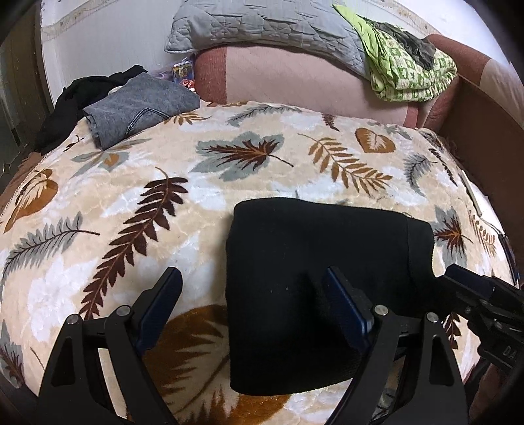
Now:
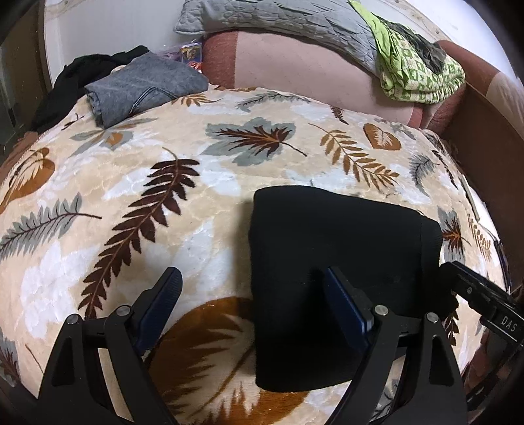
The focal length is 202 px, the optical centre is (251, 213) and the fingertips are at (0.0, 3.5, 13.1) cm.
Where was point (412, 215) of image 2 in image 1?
[398, 219]
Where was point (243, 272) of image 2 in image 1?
[225, 282]
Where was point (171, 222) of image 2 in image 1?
[161, 237]
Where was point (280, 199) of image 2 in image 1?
[260, 211]
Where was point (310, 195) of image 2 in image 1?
[291, 206]
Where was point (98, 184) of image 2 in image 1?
[97, 203]
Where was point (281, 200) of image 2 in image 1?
[261, 212]
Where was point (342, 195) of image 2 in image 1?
[322, 204]
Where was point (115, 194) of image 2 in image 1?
[112, 212]
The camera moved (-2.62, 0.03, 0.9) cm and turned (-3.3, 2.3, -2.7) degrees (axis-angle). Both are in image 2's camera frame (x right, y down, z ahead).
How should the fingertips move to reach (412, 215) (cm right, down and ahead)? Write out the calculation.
Match in image 1: (398, 219)
Lens distortion: too large to triangulate
Depth by eye: about 15.0 cm
Right of the camera: about 15.6 cm
Down from the camera: about 0.2 cm
From the fingertips = (right, down, depth) - fingertips = (15.6, 0.2, 15.0) - (0.0, 3.5, 13.1) = (15.6, -3.3, 1.9) cm
Would closing now pinch that exact spot? no
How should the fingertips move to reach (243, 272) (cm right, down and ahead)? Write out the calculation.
Match in image 1: (225, 282)
Lens distortion: small
Corrected for the turn = (225, 282) rotated by (3.3, -2.3, 2.7) degrees = (214, 268)
Shift in x = 214 - 243 = -29 px
Pixels from centre = 214 - 251 = -37 px
Depth = (focal length * move right - pixels from centre * move ahead) / shift = (202 * (-2.62) - (-37) * 0.9) / (-29) = (-529.24 - (-33.3)) / (-29) = -495.94 / (-29) = 17.1 cm
Right of the camera = (x - centre x) * depth / focal length = (243 - 251) * 17.1 / 202 = -0.7 cm
Down from the camera = (y - centre y) * depth / focal length = (272 - 213) * 17.1 / 202 = 5.0 cm
From the fingertips = (right, down, depth) - fingertips = (-0.7, 5.0, 17.1) - (0.0, 3.5, 13.1) = (-0.7, 1.5, 4.0) cm
Would closing now pinch that exact spot? no
